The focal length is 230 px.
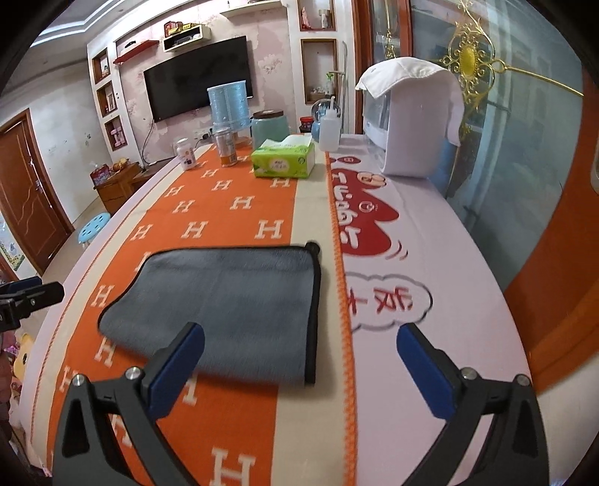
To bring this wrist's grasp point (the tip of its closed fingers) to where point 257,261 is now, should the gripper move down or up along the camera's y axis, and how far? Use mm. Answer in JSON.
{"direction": "up", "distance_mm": 31}

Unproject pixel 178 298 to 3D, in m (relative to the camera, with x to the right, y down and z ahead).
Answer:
(-0.161, 0.054, 0.269)

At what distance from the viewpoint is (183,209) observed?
1.493ft

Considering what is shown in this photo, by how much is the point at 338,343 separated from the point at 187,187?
0.539 m

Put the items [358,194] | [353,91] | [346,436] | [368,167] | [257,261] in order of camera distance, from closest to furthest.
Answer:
[346,436], [257,261], [358,194], [368,167], [353,91]

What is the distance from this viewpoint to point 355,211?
0.405 metres

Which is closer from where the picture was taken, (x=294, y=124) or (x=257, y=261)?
(x=257, y=261)

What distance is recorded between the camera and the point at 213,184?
1.731ft

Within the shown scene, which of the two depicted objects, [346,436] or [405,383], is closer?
[346,436]

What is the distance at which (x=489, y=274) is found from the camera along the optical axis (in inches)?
10.90

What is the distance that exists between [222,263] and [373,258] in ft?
0.712

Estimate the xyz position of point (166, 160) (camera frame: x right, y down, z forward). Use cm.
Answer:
(-146.9, -106.6, 203.4)

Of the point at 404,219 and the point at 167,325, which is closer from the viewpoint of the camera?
the point at 167,325

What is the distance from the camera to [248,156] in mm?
649

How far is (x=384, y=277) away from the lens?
11.51 inches

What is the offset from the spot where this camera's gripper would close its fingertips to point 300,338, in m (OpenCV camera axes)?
(-0.001, 0.042, 0.083)

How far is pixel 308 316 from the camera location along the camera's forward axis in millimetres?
235

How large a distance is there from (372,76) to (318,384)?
21.77 inches

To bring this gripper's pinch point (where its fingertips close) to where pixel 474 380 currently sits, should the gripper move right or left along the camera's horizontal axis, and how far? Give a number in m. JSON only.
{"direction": "right", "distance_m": 0.065}

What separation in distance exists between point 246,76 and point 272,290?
81.36 inches

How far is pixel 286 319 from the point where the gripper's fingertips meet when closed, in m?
0.111

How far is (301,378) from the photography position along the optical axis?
7.14 inches

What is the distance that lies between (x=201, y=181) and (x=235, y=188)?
136mm

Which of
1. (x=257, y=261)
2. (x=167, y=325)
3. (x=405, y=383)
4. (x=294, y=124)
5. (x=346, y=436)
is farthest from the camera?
(x=294, y=124)

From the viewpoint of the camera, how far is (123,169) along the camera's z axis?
5.947ft

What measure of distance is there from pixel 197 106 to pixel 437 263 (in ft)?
7.531

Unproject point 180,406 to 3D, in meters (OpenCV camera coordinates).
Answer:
(-0.127, 0.158, 0.180)
